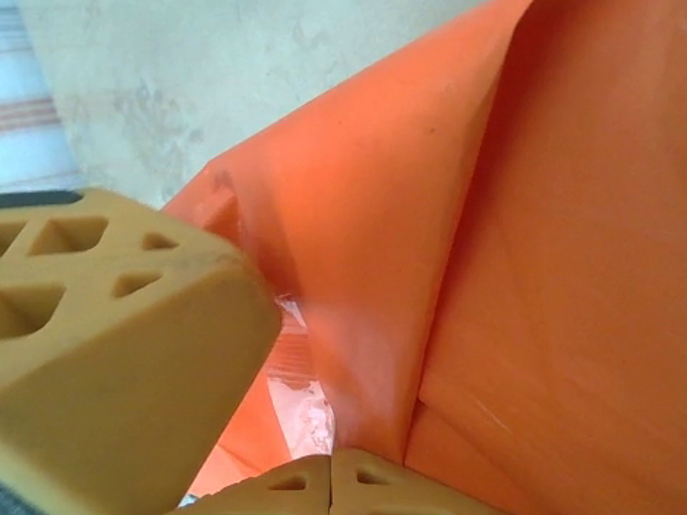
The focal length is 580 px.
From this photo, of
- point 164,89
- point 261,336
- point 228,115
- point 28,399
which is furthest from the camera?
point 164,89

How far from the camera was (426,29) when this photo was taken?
0.237 metres

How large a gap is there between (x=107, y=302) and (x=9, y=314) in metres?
0.015

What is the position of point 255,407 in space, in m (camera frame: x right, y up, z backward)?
(-0.017, -0.029, -0.108)

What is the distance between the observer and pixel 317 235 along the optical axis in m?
0.076

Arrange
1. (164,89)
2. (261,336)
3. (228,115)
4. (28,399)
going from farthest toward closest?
(164,89)
(228,115)
(261,336)
(28,399)

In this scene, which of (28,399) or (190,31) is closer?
(28,399)

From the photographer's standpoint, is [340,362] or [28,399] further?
[340,362]

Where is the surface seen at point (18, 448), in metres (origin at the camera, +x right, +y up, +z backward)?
(-0.035, -0.020, -0.060)

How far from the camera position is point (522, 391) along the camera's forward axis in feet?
0.205

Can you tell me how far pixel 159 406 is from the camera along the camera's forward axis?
0.233ft

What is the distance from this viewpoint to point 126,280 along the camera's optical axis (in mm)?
75

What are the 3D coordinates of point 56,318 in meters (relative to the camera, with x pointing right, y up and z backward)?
(-0.034, -0.007, -0.067)

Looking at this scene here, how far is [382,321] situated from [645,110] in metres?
0.038

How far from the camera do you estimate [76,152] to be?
0.601 m

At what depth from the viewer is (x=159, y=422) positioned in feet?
0.234

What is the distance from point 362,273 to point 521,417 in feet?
0.082

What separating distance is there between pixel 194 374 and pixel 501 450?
39 mm

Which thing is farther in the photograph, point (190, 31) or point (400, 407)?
point (190, 31)

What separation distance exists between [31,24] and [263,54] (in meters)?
0.410

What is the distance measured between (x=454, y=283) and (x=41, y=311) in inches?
2.12

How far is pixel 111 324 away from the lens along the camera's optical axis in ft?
0.216

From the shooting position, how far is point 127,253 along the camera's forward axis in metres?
0.080
